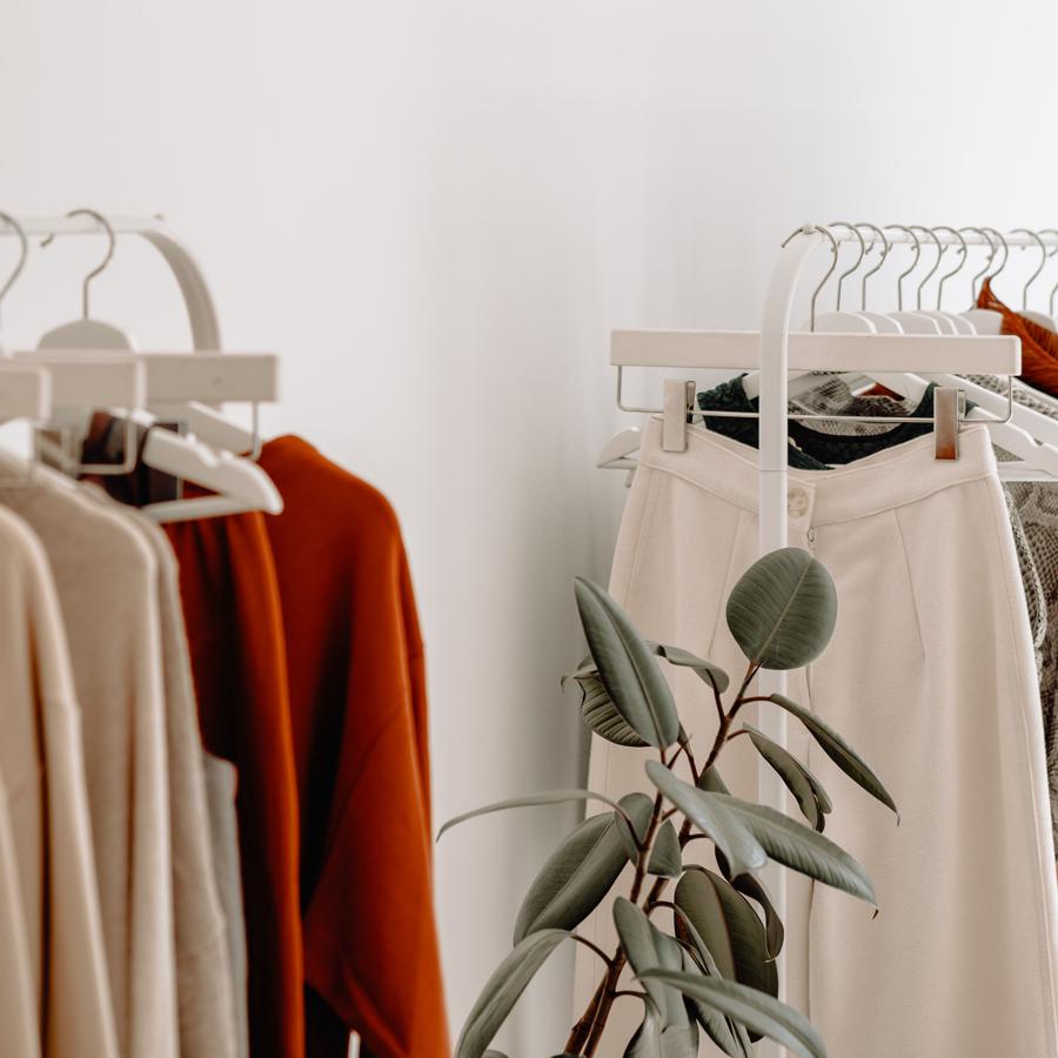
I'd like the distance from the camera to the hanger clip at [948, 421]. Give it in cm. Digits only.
191
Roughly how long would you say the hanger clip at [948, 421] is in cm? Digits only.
6
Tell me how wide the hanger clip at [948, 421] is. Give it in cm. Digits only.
2
